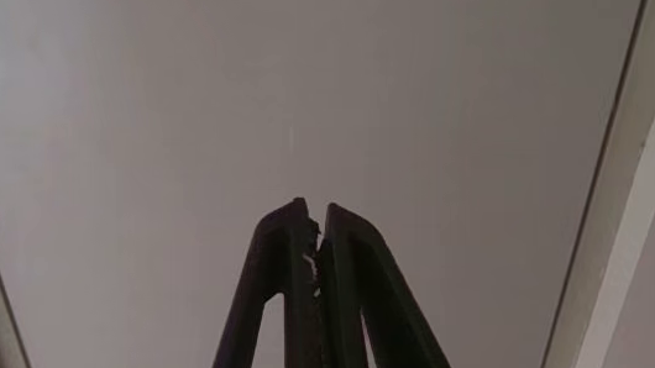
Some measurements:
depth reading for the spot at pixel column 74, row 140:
62.2 centimetres
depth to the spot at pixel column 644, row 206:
67.9 centimetres
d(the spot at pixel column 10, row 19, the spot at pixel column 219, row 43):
14.8 centimetres
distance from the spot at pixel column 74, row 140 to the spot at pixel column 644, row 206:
45.7 centimetres
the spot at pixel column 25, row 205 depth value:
65.4 centimetres
